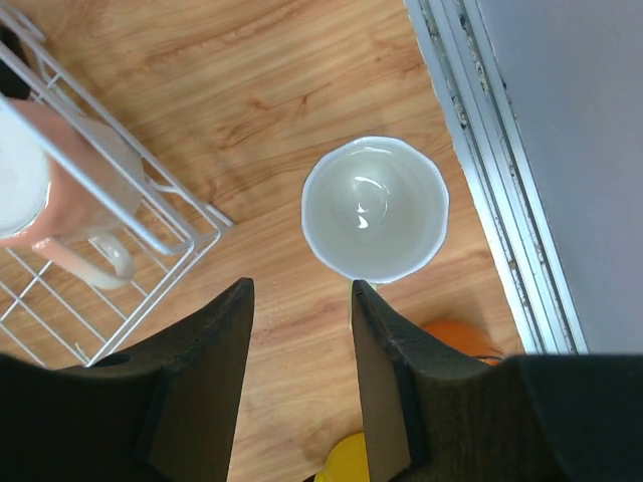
How far off are the gripper fingertips from the pink mug at pixel x=47, y=210 in centimetres? Roughly is fine. Answer: About 16 cm.
For alignment with the dish rack at pixel x=58, y=321, would you move the gripper left or right? Answer: Left.
find the forward offset of the dish rack at pixel x=58, y=321 from the fingertips along the gripper's pointing direction
[centimetres] Roughly is fine. Answer: About 9 cm.
